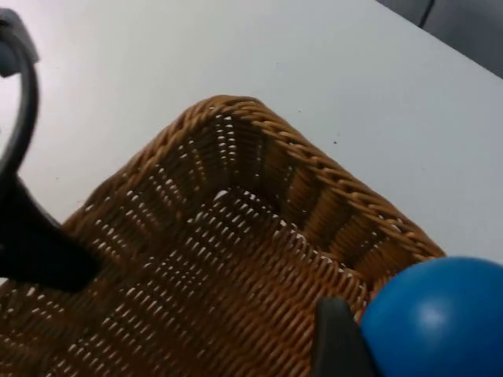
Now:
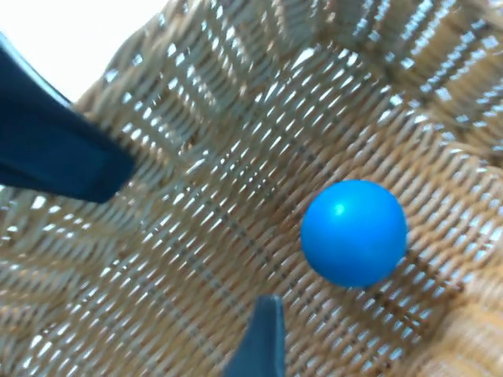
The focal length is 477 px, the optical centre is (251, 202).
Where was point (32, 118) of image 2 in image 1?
[38, 235]
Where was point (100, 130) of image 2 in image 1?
[79, 243]
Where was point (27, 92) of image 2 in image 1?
[37, 220]
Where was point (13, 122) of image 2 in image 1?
[26, 238]
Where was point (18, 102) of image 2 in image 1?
[31, 226]
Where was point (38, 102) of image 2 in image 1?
[43, 226]
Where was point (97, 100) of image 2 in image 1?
[78, 224]
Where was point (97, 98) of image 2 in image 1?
[79, 223]
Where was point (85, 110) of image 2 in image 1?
[70, 230]
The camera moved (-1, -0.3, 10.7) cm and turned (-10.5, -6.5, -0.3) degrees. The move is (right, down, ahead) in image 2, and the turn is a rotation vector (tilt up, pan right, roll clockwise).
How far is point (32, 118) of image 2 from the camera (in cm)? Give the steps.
Match in image 1: (38, 235)
Lens distortion: small
Corrected for the turn = (38, 235) rotated by (10.5, 6.5, 0.3) degrees = (99, 147)
Parallax in x = 99 - 32 = 67 px
Pixels from centre = 99 - 251 = -152 px
Depth = (focal length · move right - pixels from centre · move ahead) / parallax = (477 · (-1) - (-152) · 10.7) / 67 = (-477 - (-1626.4)) / 67 = 1149.4 / 67 = 17.2 cm
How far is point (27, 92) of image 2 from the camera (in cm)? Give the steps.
Match in image 1: (37, 220)
Lens distortion: small
Corrected for the turn = (37, 220) rotated by (10.5, 6.5, 0.3) degrees = (98, 132)
Parallax in x = 98 - 27 = 71 px
Pixels from centre = 98 - 251 = -153 px
Depth = (focal length · move right - pixels from centre · move ahead) / parallax = (477 · (-1) - (-153) · 10.7) / 71 = (-477 - (-1637.1)) / 71 = 1160.1 / 71 = 16.3 cm
